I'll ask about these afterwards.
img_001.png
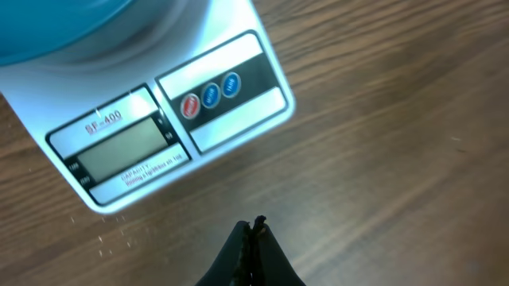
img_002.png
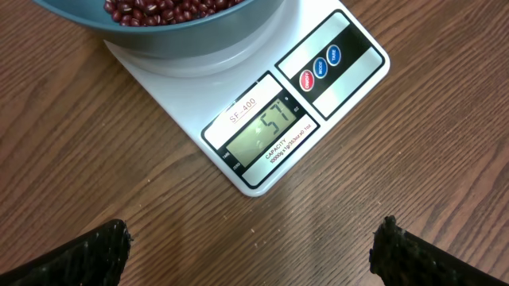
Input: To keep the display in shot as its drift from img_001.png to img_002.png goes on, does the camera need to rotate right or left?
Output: right
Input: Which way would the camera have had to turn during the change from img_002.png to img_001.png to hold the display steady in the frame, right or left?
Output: left
